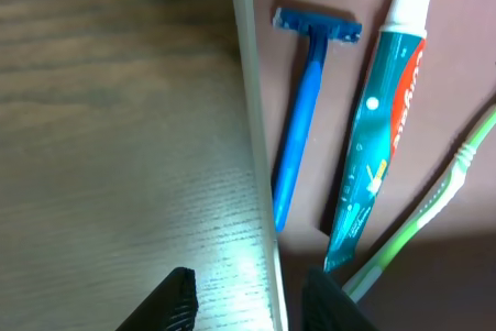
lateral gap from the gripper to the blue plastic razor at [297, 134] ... 3.0 centimetres to the right
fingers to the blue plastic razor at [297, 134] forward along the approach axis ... 10.2 centimetres
